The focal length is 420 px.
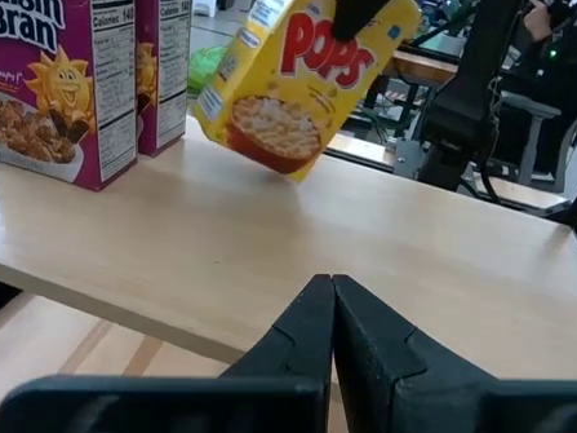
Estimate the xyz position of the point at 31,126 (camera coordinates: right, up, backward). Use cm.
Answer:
(-13.4, 4.7, -22.0)

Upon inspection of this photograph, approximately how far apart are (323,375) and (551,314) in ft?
0.71

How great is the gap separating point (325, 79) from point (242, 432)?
23.4cm

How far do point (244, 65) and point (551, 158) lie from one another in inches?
63.22

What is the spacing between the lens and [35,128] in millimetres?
221

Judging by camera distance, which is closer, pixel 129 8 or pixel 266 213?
pixel 129 8

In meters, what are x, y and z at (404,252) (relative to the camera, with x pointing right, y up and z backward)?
(0.069, -0.022, -0.247)

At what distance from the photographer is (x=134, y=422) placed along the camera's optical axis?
35 mm

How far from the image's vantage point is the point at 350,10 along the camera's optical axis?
0.23 metres

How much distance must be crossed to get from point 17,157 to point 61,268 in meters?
0.09

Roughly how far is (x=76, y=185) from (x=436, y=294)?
0.680 ft

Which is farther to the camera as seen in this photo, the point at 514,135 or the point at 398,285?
the point at 514,135

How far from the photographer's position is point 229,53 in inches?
9.79

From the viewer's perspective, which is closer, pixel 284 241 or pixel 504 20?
pixel 284 241

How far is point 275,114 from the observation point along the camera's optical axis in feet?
0.83

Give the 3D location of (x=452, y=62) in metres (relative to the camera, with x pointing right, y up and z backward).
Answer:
(0.575, 0.538, -1.453)

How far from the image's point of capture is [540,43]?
1485mm

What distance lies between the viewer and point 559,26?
4.640 ft

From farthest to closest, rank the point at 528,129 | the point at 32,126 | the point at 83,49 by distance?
the point at 528,129 > the point at 32,126 > the point at 83,49

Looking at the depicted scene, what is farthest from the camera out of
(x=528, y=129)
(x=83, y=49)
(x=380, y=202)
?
(x=528, y=129)

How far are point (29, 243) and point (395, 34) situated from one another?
223 millimetres

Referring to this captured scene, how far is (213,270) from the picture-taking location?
20.2 centimetres

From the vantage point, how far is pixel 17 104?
0.708 feet
